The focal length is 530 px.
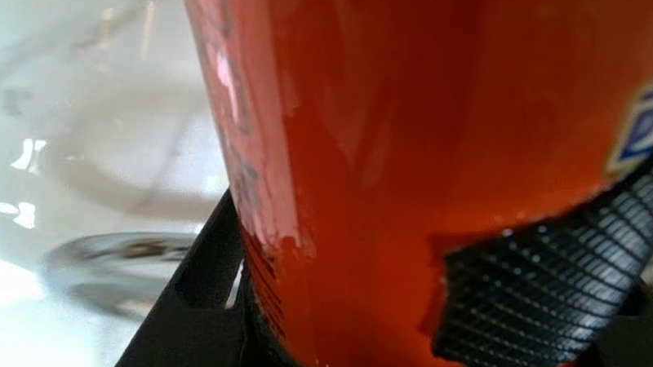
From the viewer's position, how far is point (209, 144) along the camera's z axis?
46.7 centimetres

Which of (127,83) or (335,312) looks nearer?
(335,312)

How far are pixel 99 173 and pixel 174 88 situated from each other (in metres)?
0.091

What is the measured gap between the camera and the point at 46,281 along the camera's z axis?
0.427 meters

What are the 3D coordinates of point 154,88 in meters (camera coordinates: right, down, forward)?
(-0.139, -0.077, 0.435)

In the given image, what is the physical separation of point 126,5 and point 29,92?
9.6 centimetres

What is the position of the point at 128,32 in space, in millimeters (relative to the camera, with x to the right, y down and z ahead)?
(-153, -118, 415)

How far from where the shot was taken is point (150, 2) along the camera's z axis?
417 mm

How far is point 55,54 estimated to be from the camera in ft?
1.294

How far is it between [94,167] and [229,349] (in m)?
0.395

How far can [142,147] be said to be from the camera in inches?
17.38

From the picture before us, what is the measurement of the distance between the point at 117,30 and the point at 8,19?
0.072 m

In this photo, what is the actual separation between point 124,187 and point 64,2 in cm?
14.7

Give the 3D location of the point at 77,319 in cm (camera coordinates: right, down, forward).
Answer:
(-20.6, 11.3, 44.6)

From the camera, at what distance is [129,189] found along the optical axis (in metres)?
0.444

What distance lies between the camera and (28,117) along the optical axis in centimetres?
39.6

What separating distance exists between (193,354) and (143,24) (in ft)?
1.307

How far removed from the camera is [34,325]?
0.433 m

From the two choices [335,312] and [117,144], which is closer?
[335,312]

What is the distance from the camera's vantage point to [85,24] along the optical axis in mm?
399
